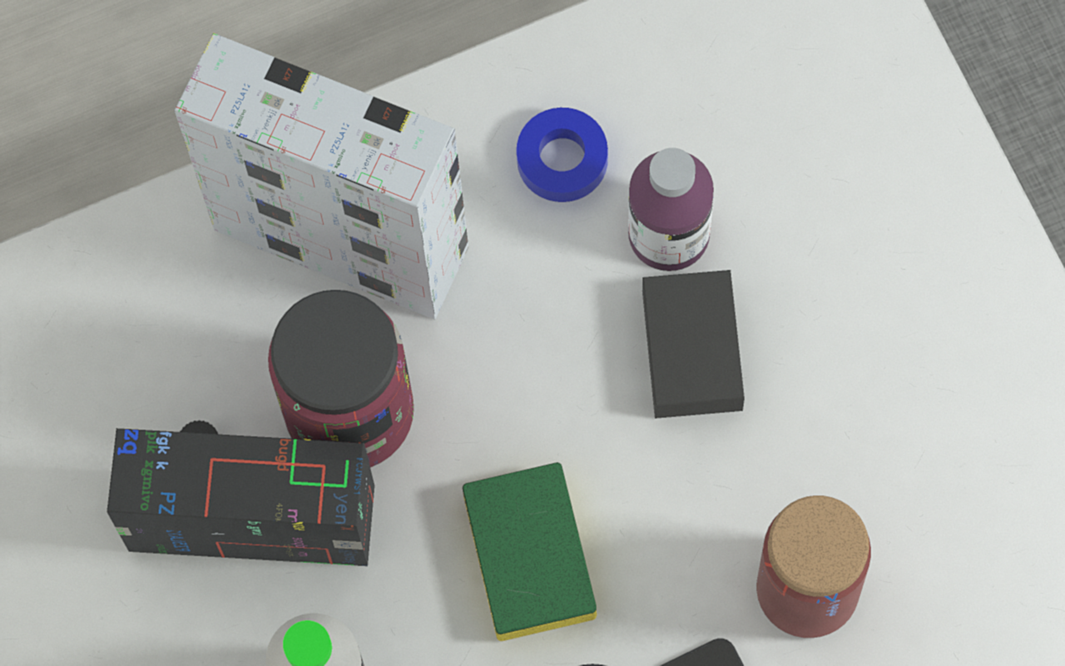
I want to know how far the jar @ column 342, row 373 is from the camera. The depth is 6.9 ft.
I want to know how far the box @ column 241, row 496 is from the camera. Roughly 6.9 ft from the viewpoint.
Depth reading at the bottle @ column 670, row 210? Depth: 7.1 ft.
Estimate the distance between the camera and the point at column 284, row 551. Maybe 7.1 ft.
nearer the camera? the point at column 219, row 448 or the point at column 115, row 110 The point at column 219, row 448 is closest.
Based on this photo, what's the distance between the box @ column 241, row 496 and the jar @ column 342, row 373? I'd say 0.3 ft.
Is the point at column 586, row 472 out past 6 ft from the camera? yes
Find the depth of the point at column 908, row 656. About 7.1 ft.
